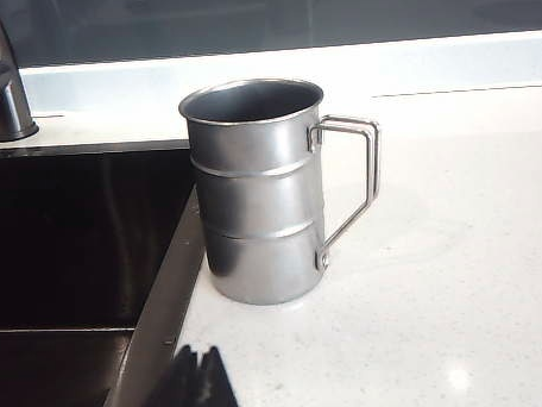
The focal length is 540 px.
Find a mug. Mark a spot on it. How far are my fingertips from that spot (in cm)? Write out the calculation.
Where the fingertips would meet: pixel (202, 369), depth ≈ 9.6 cm
Mug: pixel (260, 192), depth ≈ 26.2 cm
Forward = object depth − fingertip depth = 26.2 − 9.6 = 16.6 cm
Right of the fingertips ≈ 1.3 cm
Down from the fingertips ≈ -2.1 cm
Distance = √(forward² + right² + down²) = √(16.6² + 1.3² + (-2.1)²) = 16.8 cm
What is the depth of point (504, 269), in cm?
30.4
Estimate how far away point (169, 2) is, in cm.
59.7
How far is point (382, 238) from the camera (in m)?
0.342
